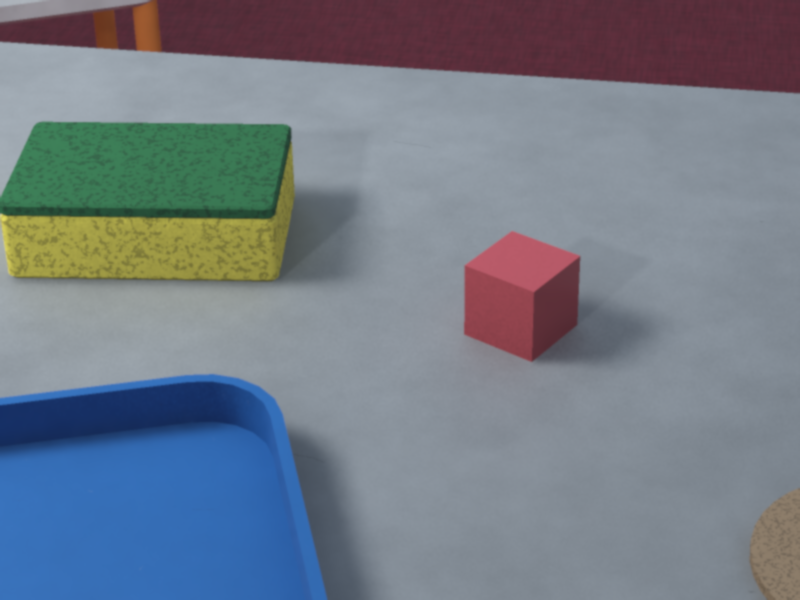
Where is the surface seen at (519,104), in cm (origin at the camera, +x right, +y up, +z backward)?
(5.9, 9.6, -90.9)

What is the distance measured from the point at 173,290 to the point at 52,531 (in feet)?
0.525

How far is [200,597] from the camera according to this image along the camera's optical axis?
1.993 ft

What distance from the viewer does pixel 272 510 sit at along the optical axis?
0.645 metres

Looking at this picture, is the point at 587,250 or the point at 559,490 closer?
the point at 559,490

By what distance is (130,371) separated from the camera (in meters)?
0.722

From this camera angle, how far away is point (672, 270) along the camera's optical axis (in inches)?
30.64

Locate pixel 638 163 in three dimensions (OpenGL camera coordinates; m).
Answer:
(0.110, 0.063, -0.857)

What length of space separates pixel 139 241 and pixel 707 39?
7.650 ft

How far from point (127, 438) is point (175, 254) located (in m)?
0.112

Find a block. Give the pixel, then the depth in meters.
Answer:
(521,295), 0.710 meters

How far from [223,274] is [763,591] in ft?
0.902

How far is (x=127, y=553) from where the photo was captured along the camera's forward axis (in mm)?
627

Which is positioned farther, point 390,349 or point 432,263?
point 432,263

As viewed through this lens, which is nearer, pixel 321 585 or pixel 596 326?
pixel 321 585

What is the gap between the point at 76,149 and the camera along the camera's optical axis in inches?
31.44

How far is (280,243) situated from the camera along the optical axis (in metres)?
0.779

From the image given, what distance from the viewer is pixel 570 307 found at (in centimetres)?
73.5
